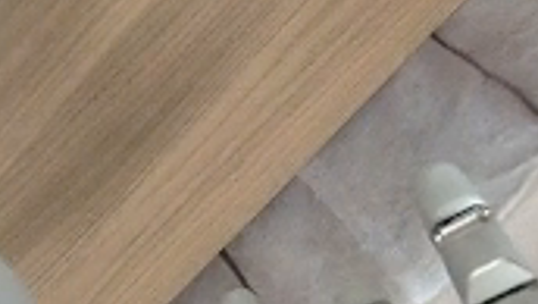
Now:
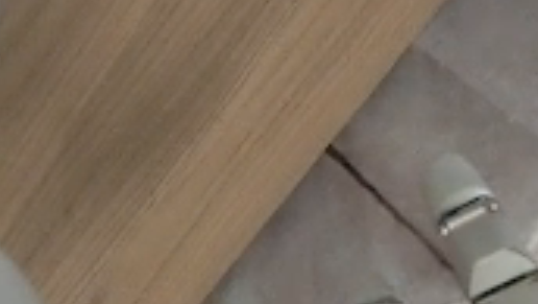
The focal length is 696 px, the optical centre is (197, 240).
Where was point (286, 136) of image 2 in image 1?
[180, 236]
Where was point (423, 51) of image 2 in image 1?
[305, 182]
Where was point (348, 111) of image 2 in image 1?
[239, 223]
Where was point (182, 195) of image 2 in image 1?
[82, 273]
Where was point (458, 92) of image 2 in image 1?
[327, 220]
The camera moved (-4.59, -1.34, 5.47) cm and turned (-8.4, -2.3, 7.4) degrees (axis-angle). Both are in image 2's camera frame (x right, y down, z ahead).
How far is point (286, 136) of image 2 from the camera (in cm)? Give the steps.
Same point in image 1: (180, 236)
Lens distortion: small, but non-square pixels can throw off triangulation
Depth by eye ≈ 37.7 cm
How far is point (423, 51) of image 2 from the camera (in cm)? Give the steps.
Same point in image 1: (305, 182)
Lens distortion: small, but non-square pixels can throw off triangulation
Depth by eye ≈ 38.3 cm
